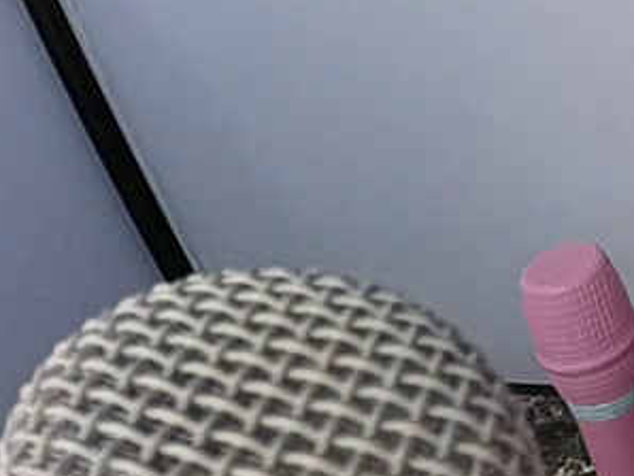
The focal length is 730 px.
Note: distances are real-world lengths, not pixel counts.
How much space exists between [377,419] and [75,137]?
2.826 feet

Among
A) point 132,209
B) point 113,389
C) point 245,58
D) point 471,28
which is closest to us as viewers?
point 113,389

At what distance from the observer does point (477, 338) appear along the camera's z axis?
743 millimetres

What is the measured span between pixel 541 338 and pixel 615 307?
0.032 meters

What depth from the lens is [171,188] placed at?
88.9cm

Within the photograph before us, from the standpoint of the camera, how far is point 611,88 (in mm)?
519

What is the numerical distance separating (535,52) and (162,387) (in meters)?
0.530

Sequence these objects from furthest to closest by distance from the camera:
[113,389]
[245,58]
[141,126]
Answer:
1. [141,126]
2. [245,58]
3. [113,389]

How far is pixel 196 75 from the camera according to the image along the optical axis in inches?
29.94

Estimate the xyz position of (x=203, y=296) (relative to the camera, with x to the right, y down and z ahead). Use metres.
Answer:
(-0.012, 0.006, 0.078)

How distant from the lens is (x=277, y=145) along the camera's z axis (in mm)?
750

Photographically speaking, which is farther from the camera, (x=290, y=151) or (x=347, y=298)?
(x=290, y=151)

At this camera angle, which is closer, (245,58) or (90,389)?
(90,389)

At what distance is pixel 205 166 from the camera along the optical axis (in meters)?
0.832

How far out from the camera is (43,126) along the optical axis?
82.7 cm

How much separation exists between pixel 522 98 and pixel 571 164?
0.069m

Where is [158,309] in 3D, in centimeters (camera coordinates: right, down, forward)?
(-1.7, 0.8, 7.7)

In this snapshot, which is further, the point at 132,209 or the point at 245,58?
the point at 132,209

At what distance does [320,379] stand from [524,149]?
557 mm

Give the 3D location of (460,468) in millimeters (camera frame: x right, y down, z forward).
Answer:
(14, 23, 68)

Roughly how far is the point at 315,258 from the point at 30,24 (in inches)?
17.62

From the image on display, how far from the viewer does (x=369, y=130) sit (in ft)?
2.215

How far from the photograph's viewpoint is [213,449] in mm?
65
